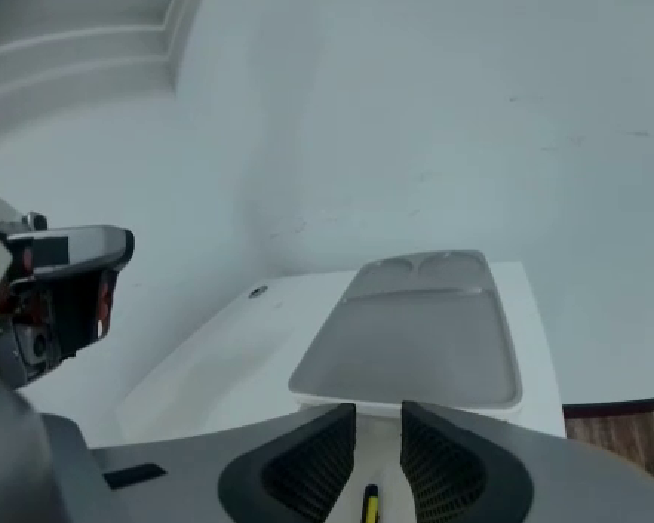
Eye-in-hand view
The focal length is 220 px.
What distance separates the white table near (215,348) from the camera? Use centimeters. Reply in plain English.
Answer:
The distance from the camera to the white table near (215,348) is 48.8cm.
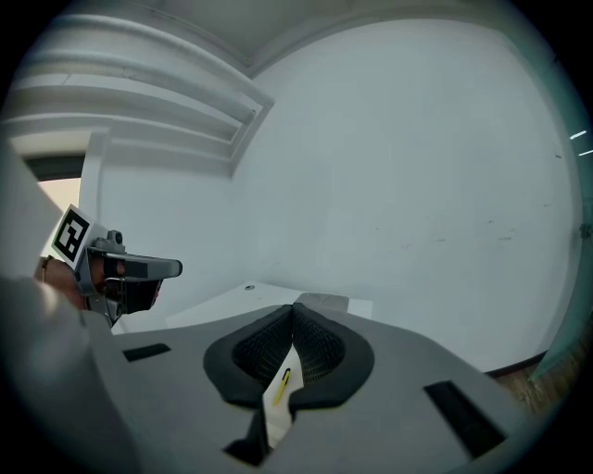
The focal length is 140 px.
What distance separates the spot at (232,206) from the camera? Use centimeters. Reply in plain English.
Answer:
The distance from the camera to the spot at (232,206) is 106.6cm.
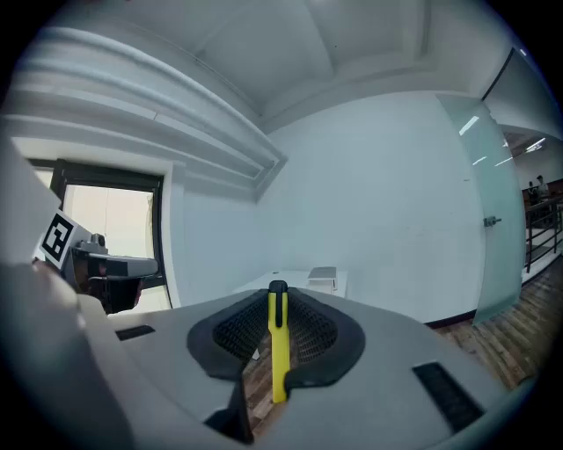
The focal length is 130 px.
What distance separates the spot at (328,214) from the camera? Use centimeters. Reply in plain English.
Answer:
The distance from the camera to the spot at (328,214) is 122.9cm.
